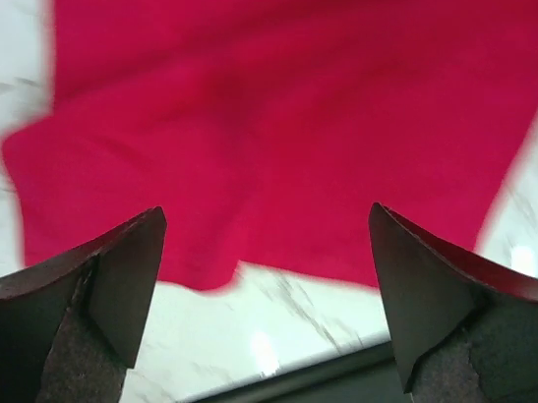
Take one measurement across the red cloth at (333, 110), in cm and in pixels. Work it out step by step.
Actual size ≈ 37.0 cm
Opposite edges: (53, 110), (535, 110)
Apparent size = 535 − 53 = 482 px
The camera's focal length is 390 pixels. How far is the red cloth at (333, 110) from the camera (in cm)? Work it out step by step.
Depth = focal length × actual size / apparent size = 390 × 37.0 / 482 = 29.9 cm
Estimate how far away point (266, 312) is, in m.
0.335
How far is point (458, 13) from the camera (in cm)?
28.1
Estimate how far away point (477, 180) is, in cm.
31.6
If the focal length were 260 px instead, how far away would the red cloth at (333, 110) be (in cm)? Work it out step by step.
Depth = focal length × actual size / apparent size = 260 × 37.0 / 482 = 20.0 cm
